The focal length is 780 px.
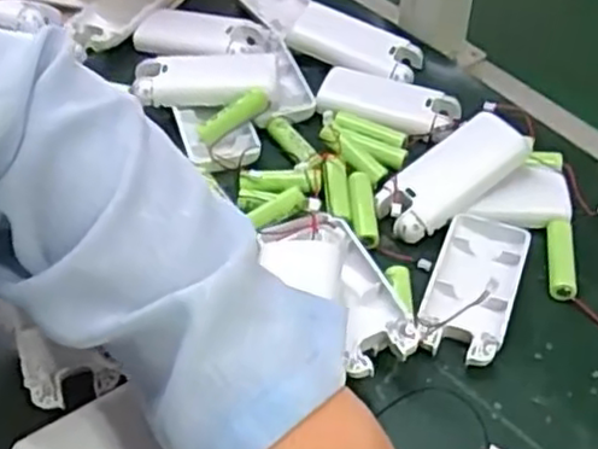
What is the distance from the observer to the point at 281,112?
1.684ft

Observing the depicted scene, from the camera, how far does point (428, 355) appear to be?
1.316 ft

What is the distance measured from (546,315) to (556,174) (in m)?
0.095

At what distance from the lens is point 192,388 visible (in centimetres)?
28.3

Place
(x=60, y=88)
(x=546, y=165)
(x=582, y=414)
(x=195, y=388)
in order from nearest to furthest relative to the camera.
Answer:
(x=195, y=388) → (x=60, y=88) → (x=582, y=414) → (x=546, y=165)

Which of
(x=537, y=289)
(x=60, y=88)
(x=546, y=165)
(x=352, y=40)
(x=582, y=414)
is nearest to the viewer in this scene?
(x=60, y=88)

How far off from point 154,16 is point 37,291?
32.3 centimetres

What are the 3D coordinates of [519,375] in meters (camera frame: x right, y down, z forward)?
(0.113, 0.078, 0.398)

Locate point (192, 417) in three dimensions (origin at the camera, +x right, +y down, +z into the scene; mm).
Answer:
(-38, 68, 282)

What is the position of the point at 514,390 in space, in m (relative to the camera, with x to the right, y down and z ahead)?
(0.109, 0.084, 0.392)

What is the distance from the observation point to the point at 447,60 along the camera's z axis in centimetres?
54.8

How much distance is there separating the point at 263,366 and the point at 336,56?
0.319m

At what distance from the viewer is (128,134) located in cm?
31.9

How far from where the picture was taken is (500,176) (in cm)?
45.2

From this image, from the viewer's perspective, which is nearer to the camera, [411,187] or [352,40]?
[411,187]

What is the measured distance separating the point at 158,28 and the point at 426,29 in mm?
193

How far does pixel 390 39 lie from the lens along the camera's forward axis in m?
0.553

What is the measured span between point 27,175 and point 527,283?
0.875ft

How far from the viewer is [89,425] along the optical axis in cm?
37.3

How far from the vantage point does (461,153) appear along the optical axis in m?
0.465

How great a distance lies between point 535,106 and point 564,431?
24.2 cm

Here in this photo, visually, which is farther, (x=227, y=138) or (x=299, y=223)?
(x=227, y=138)

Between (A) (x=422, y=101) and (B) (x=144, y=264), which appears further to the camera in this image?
(A) (x=422, y=101)
